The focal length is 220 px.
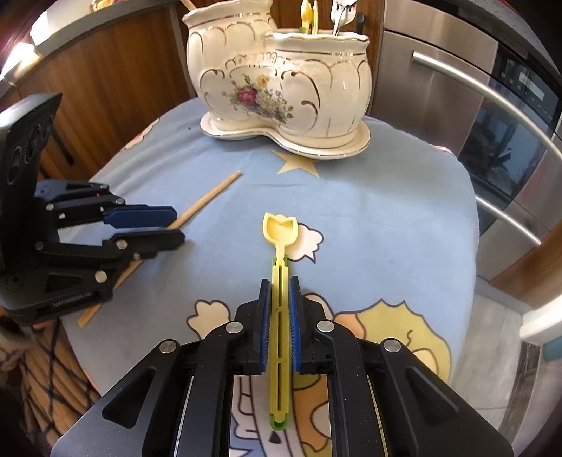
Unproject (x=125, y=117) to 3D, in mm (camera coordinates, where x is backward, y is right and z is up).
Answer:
(-346, -356, 262)

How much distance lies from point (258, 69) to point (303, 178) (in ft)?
0.328

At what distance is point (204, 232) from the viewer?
0.154 meters

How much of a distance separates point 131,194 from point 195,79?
0.131 m

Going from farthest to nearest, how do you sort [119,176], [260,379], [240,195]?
[119,176]
[240,195]
[260,379]

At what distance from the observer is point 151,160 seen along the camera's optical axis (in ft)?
0.690

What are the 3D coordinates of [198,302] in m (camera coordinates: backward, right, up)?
(-0.126, -0.053, -0.045)

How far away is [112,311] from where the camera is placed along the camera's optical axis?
0.119m

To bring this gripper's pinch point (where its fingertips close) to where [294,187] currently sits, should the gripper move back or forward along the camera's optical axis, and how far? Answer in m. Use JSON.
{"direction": "forward", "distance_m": 0.047}

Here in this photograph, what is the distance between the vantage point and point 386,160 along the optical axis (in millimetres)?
189

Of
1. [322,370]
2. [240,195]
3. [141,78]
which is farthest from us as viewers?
[141,78]

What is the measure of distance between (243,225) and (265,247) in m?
0.025

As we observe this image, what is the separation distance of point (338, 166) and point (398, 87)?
264 millimetres

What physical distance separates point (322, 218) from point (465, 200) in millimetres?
161

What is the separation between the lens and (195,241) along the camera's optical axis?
151mm

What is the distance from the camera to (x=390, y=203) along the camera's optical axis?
0.162 metres

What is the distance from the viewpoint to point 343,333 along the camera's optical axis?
74mm

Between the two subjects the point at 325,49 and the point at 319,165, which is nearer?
the point at 325,49

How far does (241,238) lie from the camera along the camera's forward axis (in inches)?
5.94

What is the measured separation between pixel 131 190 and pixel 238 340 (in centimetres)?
20.3

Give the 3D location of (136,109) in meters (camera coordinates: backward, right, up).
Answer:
(-0.360, -0.340, 0.288)

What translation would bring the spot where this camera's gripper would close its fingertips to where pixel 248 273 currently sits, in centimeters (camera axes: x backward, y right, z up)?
(-0.7, -2.3, 1.0)

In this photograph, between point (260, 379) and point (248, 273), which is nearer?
point (260, 379)

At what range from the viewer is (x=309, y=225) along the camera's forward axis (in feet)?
0.508

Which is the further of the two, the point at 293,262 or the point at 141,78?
the point at 141,78

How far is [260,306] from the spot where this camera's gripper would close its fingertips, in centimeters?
4.0

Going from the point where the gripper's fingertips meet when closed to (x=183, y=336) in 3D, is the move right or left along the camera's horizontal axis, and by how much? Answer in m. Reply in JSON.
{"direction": "left", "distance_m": 0.062}
